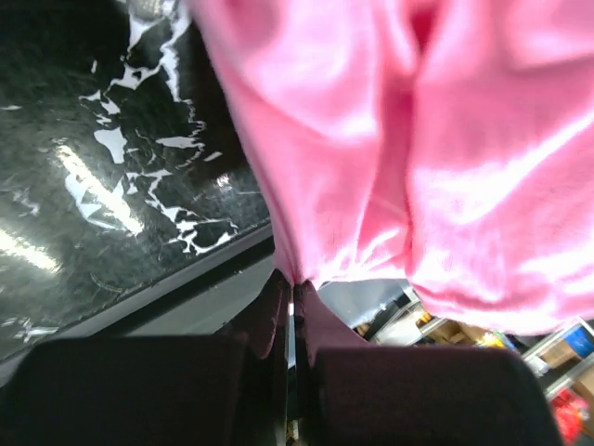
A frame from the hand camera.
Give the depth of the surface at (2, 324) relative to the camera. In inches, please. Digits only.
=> 6
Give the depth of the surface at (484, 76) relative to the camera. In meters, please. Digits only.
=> 0.11
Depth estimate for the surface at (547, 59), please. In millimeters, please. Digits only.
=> 108
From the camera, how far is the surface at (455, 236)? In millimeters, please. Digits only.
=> 130
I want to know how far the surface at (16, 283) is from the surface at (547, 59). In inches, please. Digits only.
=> 8
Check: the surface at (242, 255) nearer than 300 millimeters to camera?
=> Yes
